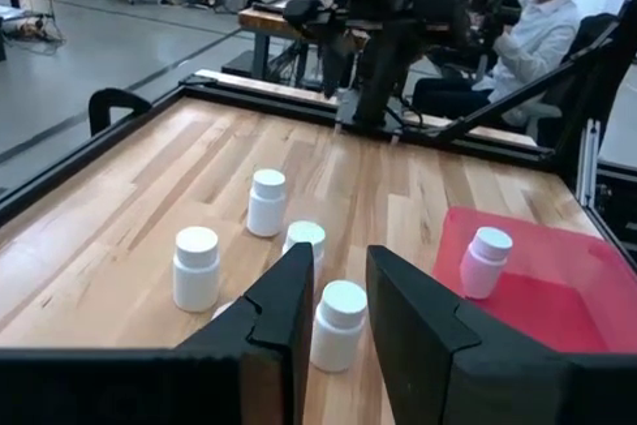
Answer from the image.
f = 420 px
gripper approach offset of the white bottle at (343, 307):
175 millimetres
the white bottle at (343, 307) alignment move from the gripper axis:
right by 17 millimetres and down by 134 millimetres
